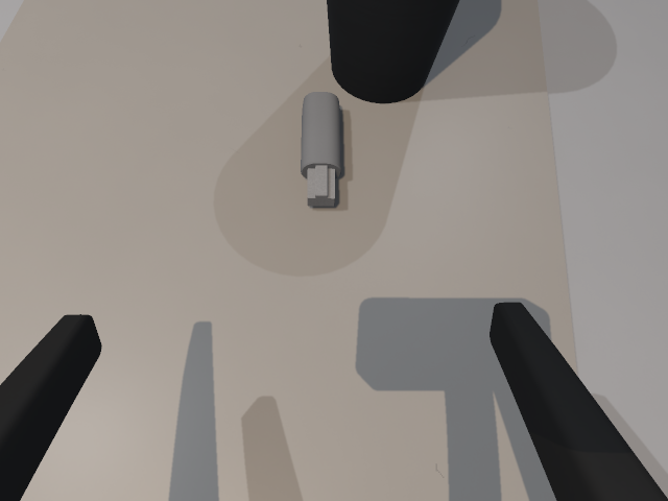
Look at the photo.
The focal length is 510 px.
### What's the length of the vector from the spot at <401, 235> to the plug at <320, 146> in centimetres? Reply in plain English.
Straight line: 5.1cm.

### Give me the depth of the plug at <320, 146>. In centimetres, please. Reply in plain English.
Roughly 21.7cm.

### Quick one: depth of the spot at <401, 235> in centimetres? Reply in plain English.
Maybe 21.6cm.

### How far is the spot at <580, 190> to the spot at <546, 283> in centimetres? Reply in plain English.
My estimate is 5.4cm.

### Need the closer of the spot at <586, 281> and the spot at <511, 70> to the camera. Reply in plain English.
It looks like the spot at <586, 281> is nearer.

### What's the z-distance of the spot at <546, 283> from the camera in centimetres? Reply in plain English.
I'd say 20.9cm.

